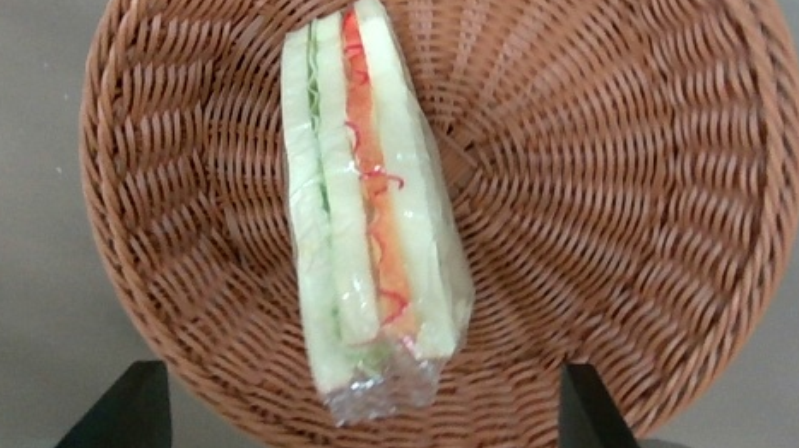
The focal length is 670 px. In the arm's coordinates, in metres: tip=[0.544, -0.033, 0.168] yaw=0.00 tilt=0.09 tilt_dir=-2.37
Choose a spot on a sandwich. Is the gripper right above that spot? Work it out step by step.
Sandwich: at (363, 204)
Spot straight below the gripper: (389, 290)
Error right in the image ~ -0.010 m
Error up in the image ~ 0.022 m
Image right, in the arm's axes = (cos(yaw), sin(yaw)) = (cos(0.00), sin(0.00)) = (1.000, 0.000)
Image up, in the arm's axes = (-sin(yaw), cos(yaw)) = (0.000, 1.000)
Move = error right * image right + error up * image up = -0.010 * (1.000, 0.000) + 0.022 * (0.000, 1.000) = (-0.010, 0.022) m
Target = tip + move = (0.544, -0.033) + (-0.010, 0.022) = (0.534, -0.011) m
Distance to move = sqrt((-0.010)**2 + 0.022**2) = 0.024 m
Lined up (within 0.02 m)? 0.024 >= 0.02, so no
